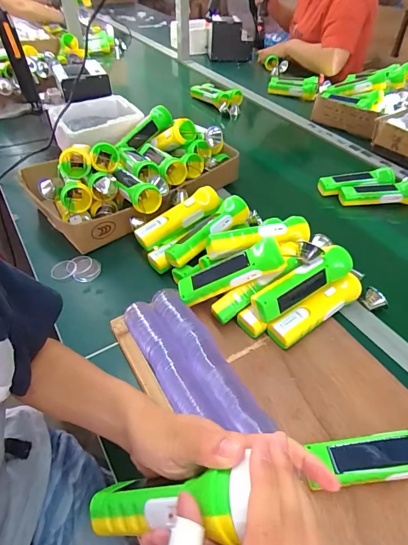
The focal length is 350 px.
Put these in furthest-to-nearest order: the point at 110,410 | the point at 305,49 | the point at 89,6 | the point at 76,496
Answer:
the point at 89,6, the point at 305,49, the point at 76,496, the point at 110,410

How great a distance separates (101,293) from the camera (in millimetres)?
590

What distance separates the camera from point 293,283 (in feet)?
1.595

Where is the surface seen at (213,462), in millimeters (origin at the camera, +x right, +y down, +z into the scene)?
(6, 118, 218)

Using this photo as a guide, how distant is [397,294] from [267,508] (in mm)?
875

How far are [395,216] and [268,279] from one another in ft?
1.558

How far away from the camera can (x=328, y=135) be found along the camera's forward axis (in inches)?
39.73

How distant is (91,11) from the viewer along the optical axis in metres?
1.902

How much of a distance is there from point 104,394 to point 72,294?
293 mm

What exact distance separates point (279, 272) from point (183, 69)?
1242 mm

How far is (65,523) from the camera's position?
0.438 m

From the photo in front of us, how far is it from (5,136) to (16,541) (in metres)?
0.961

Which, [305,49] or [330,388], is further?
[305,49]

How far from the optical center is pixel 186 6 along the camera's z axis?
1.406 meters

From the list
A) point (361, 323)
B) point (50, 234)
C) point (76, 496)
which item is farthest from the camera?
point (50, 234)

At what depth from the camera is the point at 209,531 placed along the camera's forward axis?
0.213 m

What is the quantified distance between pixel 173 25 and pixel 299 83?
23.47 inches

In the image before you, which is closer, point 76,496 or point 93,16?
point 76,496

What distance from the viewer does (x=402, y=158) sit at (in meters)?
0.888

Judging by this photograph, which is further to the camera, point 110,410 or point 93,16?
point 93,16

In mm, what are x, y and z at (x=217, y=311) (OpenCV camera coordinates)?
(19, 57, 510)

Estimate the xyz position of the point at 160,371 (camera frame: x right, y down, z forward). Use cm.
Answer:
(-5.8, 13.2, 46.6)

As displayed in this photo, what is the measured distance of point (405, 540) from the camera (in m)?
0.353
